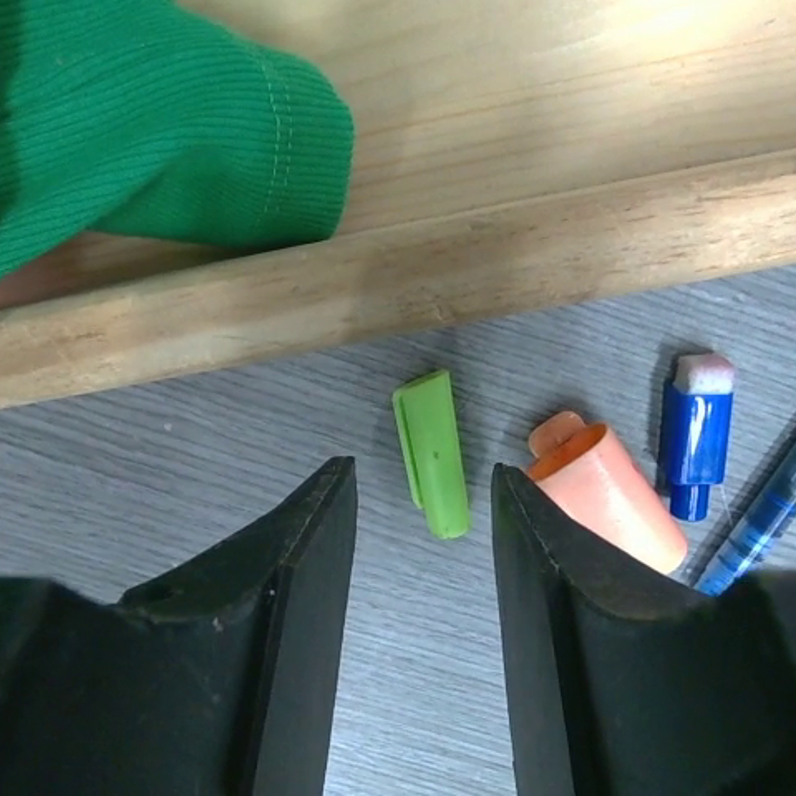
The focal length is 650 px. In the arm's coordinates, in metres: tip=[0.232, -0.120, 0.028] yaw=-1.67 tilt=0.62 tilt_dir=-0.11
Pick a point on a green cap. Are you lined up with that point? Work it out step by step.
Green cap: pixel (423, 405)
Spot straight below the gripper: (420, 464)
Offset right in the picture ≈ 0.001 m
Offset up in the picture ≈ 0.015 m
Picture right, in the arm's axes = (cos(yaw), sin(yaw)) = (cos(-1.67), sin(-1.67)) = (-0.099, -0.995)
Picture up, in the arm's axes = (-sin(yaw), cos(yaw)) = (0.995, -0.099)
Move = offset right × picture right + offset up × picture up = 0.001 × (-0.099, -0.995) + 0.015 × (0.995, -0.099) = (0.015, -0.002) m
Target = tip + move = (0.232, -0.120) + (0.015, -0.002) = (0.247, -0.122) m
Distance to move = √(0.015² + (-0.002)²) = 0.015 m
Lined up (within 0.02 m)? 0.015 < 0.02, so yes
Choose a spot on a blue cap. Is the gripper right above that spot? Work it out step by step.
Blue cap: pixel (697, 422)
Spot straight below the gripper: (420, 464)
Offset right in the picture ≈ 0.064 m
Offset up in the picture ≈ 0.012 m
Picture right, in the arm's axes = (cos(yaw), sin(yaw)) = (cos(-1.67), sin(-1.67)) = (-0.099, -0.995)
Picture up, in the arm's axes = (-sin(yaw), cos(yaw)) = (0.995, -0.099)
Move = offset right × picture right + offset up × picture up = 0.064 × (-0.099, -0.995) + 0.012 × (0.995, -0.099) = (0.006, -0.065) m
Target = tip + move = (0.232, -0.120) + (0.006, -0.065) = (0.238, -0.185) m
Distance to move = √(0.006² + (-0.065)²) = 0.065 m
Lined up (within 0.02 m)? 0.065 ≥ 0.02, so no
